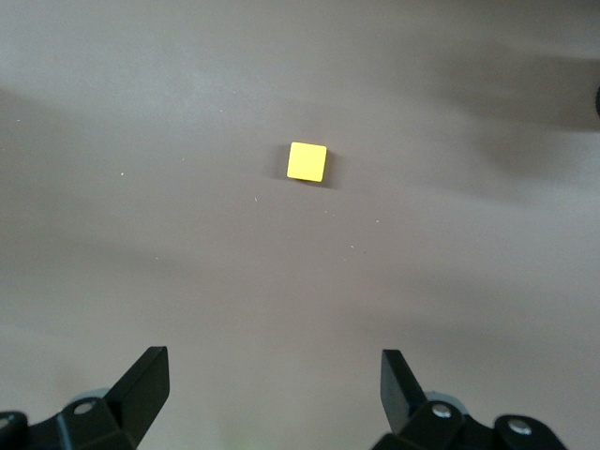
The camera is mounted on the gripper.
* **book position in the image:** Not in the image.
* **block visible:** Yes.
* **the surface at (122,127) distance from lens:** 22.2 inches.
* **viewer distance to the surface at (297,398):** 24.3 inches.
